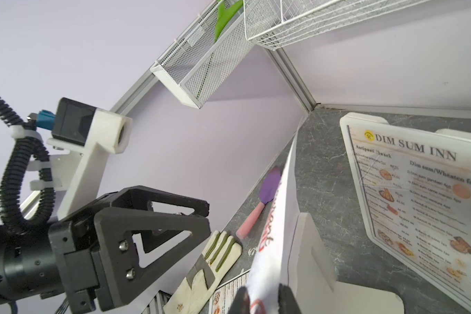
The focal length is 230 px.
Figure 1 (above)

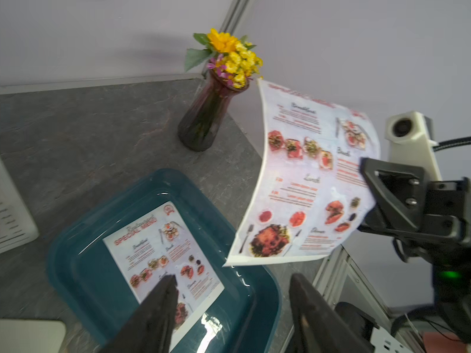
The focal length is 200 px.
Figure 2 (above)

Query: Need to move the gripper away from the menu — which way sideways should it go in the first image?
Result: Left.
